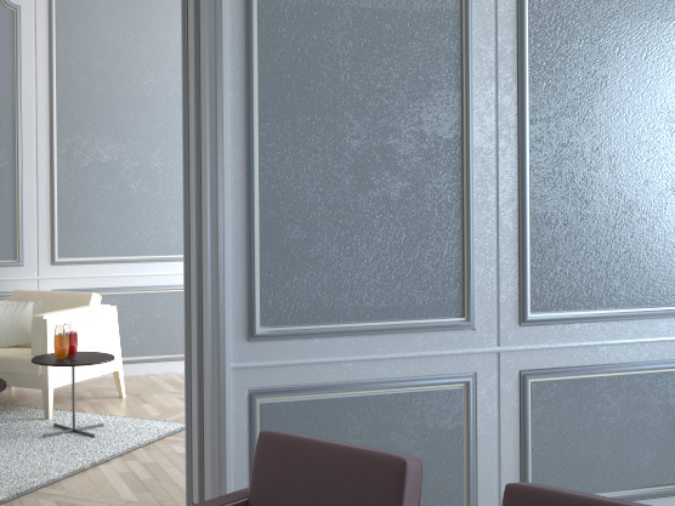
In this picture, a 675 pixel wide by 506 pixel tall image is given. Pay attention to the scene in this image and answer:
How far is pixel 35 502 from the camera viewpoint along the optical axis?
13.8 ft

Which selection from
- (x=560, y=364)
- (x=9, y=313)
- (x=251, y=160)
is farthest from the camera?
(x=9, y=313)

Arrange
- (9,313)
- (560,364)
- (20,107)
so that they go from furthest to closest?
1. (20,107)
2. (9,313)
3. (560,364)

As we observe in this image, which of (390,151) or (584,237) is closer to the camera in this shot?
(390,151)

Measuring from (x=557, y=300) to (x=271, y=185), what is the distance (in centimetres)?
115

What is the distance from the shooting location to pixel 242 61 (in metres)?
3.42

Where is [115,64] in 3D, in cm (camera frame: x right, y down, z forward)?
(-144, -122, 686)

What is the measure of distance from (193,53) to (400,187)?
825mm

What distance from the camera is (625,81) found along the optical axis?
13.1 feet

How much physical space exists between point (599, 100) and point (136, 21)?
3.84 meters

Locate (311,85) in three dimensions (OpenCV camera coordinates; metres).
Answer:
(-0.09, -0.55, 3.52)

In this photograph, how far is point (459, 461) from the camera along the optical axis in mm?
3804

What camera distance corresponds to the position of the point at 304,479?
2.61 m

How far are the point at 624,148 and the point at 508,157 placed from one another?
0.48 meters

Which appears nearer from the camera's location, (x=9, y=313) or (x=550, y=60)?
(x=550, y=60)

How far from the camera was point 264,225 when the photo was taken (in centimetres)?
348

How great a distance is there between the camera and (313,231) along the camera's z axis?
3545 millimetres

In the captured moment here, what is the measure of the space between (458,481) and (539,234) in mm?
904

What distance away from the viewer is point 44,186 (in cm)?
673

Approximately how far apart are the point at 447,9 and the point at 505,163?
573 mm

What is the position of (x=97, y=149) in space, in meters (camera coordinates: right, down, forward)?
(-1.55, -0.67, 6.85)

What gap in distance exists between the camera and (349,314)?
3.61 meters

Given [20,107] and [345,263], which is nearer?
[345,263]
